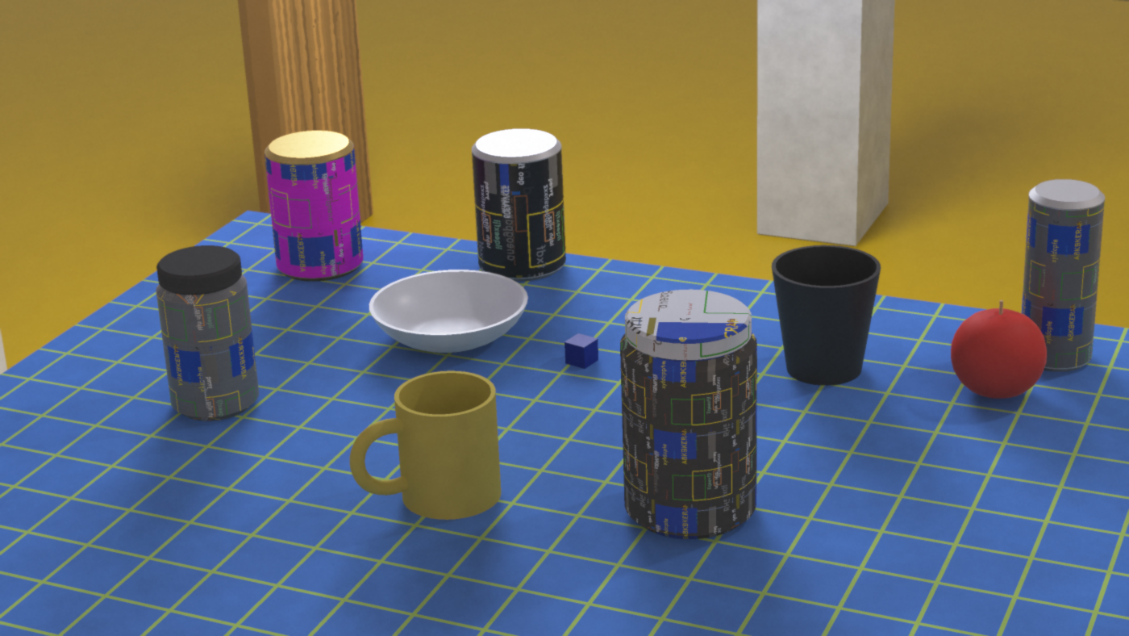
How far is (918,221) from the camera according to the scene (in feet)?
13.669

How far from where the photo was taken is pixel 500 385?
1489 millimetres

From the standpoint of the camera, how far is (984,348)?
1408 mm

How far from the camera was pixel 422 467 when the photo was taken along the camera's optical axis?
4.267 ft

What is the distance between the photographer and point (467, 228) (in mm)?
4222

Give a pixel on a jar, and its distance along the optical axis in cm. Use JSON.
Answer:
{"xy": [689, 413], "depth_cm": 123.4}

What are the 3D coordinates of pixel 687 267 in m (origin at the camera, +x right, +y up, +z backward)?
(0.245, 0.100, -3.991)

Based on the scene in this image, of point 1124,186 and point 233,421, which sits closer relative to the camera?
point 233,421

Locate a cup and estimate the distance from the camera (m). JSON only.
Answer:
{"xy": [825, 312], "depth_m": 1.435}

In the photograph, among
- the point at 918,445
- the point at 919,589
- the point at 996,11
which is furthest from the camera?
the point at 996,11

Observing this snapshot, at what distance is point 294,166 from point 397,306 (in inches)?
5.95

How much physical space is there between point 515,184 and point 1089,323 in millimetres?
466

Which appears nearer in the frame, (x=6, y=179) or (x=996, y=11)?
(x=6, y=179)

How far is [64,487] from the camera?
54.00 inches

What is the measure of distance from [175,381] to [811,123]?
268.8cm

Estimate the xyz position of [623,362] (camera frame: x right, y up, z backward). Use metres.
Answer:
(0.037, -0.028, -1.254)

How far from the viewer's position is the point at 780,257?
1478 millimetres

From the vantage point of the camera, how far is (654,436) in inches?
49.17

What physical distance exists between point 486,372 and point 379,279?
0.207 m
